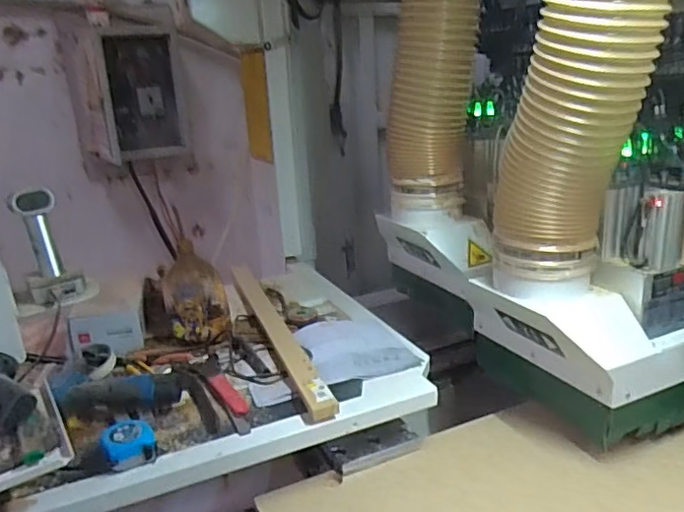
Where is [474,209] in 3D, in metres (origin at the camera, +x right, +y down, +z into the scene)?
(0.282, -0.100, 1.225)

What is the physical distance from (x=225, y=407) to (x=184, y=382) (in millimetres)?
108

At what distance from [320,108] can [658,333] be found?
3.663ft

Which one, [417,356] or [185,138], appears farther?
[185,138]

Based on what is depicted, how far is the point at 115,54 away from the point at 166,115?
1.035 ft

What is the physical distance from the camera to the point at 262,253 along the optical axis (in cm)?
169.7

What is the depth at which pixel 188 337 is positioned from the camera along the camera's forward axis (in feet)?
3.611

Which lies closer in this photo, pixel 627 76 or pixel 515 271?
pixel 627 76

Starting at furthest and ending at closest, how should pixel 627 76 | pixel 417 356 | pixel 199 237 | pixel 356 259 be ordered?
pixel 199 237 → pixel 356 259 → pixel 417 356 → pixel 627 76

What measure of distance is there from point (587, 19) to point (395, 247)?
70.0cm

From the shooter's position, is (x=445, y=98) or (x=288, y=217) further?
(x=288, y=217)

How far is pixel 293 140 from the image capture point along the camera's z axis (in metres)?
1.480

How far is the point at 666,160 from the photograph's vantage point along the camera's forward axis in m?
0.915

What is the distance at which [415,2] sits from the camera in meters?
1.074

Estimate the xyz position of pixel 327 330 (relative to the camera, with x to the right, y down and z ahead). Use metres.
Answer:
(-0.028, 0.146, 1.129)

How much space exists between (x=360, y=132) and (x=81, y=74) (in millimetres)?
1161

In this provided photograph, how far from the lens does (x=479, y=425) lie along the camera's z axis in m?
1.016

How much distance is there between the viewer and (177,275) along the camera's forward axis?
3.710 ft

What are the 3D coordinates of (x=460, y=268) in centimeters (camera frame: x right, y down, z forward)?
(22.9, 2.4, 111.2)

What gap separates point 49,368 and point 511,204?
844 mm

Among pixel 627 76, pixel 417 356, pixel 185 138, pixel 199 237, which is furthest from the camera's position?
pixel 199 237

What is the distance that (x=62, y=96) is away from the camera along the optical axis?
2.329 metres

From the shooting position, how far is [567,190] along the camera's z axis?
0.864 metres
